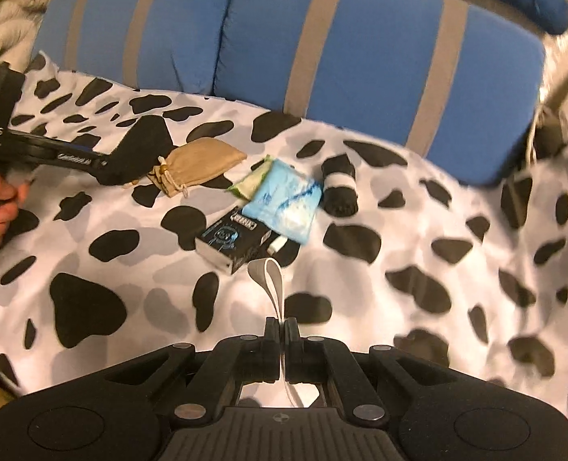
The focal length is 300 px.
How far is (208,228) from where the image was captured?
0.314m

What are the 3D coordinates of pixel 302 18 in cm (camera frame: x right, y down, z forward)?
(3.2, -36.6, 42.9)

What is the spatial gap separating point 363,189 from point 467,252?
16.8 centimetres

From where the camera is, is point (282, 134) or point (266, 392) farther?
point (282, 134)

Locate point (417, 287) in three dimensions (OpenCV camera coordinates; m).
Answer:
(0.148, 0.062, 0.311)

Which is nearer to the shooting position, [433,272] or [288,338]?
[288,338]

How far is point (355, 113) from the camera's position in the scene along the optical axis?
0.483m

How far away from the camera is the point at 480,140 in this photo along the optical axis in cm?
42.1

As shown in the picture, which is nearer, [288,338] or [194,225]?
[288,338]

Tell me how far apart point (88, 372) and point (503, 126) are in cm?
64.9

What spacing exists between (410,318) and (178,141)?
0.421m

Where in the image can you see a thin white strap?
(273, 278)

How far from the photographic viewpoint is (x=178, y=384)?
0.227 ft

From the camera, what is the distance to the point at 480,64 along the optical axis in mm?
365

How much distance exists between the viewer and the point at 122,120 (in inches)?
19.58

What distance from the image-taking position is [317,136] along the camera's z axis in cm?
49.2

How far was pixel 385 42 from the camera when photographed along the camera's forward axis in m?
0.406

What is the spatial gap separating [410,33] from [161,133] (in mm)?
415
